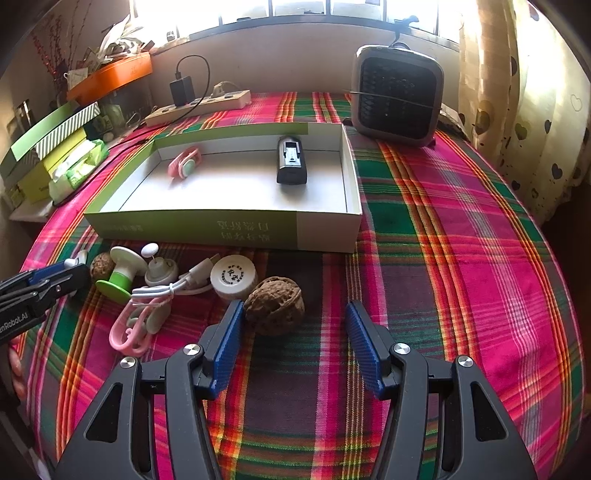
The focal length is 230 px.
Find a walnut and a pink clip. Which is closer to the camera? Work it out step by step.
Walnut: at (273, 307), depth ≈ 10.5 cm
Pink clip: at (181, 167), depth ≈ 21.0 cm
Comparison: 10.5 < 21.0
Answer: walnut
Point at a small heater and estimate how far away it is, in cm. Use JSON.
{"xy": [397, 89], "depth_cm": 20.1}
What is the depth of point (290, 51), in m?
0.402
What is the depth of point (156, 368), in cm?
6.6
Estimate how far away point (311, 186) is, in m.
0.197
